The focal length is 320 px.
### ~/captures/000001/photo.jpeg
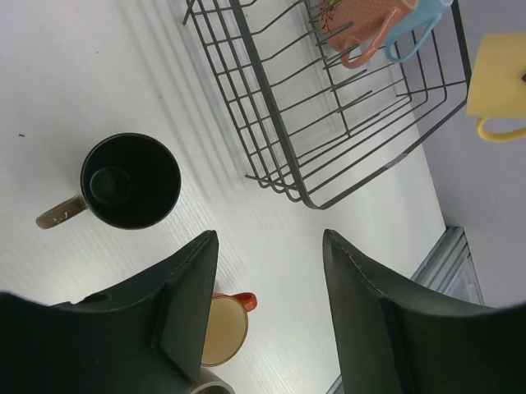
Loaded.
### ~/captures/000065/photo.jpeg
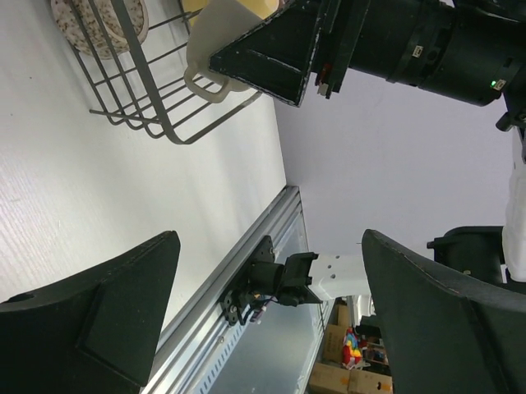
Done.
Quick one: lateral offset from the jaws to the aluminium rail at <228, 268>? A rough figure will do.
left: 7 centimetres
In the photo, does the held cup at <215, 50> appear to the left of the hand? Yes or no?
yes
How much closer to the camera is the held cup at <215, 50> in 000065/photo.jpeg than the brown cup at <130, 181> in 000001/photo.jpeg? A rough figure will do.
5 centimetres
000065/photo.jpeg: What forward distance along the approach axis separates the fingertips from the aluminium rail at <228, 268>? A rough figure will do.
roughly 19 centimetres
